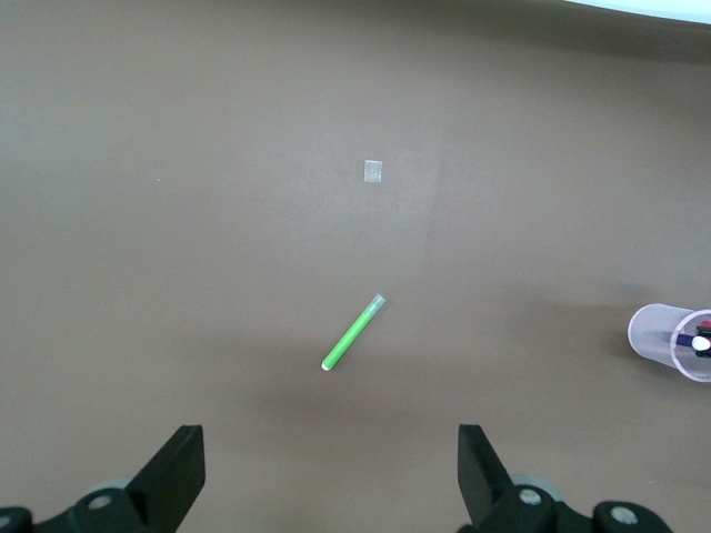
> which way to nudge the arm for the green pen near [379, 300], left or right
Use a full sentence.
The side of the gripper that the green pen is on is the right.
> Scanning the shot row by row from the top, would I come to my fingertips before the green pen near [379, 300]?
No.
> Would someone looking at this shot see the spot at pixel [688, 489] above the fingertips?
No.
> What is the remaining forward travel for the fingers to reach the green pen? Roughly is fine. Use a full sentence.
The approach depth from the fingertips to the green pen is about 45 centimeters.
